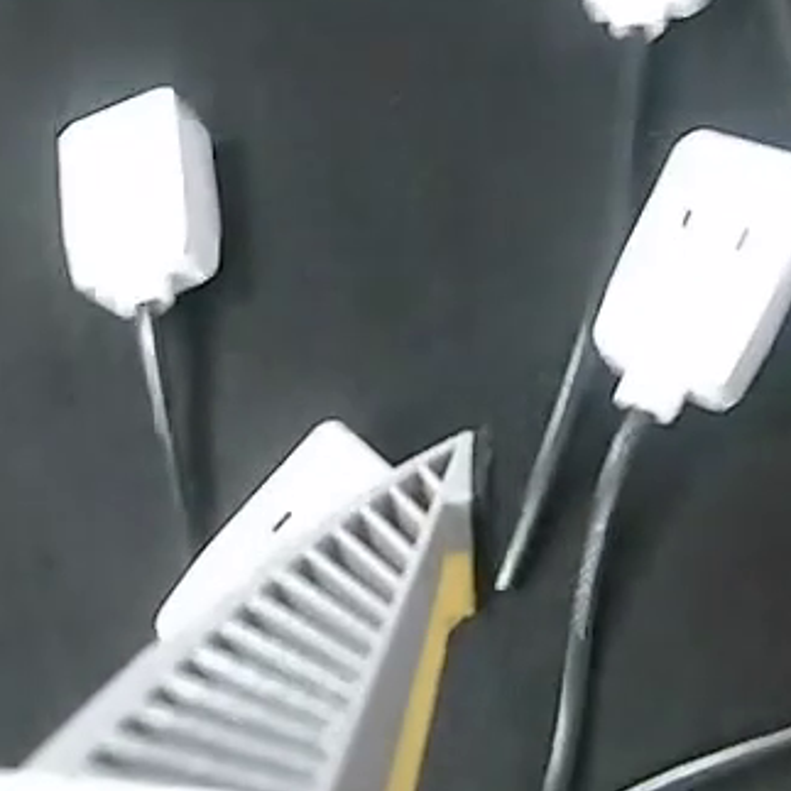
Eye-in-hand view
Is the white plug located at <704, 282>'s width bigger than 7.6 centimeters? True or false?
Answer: False
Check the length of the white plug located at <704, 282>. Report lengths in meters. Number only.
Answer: 0.057
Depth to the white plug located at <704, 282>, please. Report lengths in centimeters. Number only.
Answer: 20.8
